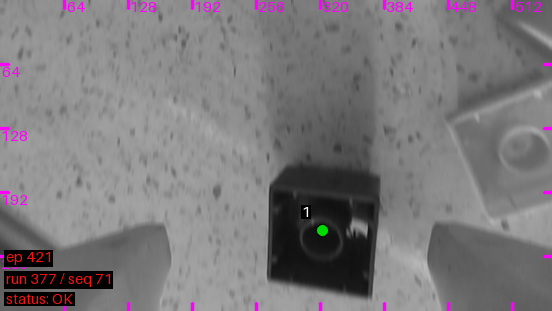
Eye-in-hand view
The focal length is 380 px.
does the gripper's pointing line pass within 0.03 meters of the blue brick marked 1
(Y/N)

Y

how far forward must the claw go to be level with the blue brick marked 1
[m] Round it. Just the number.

0.02

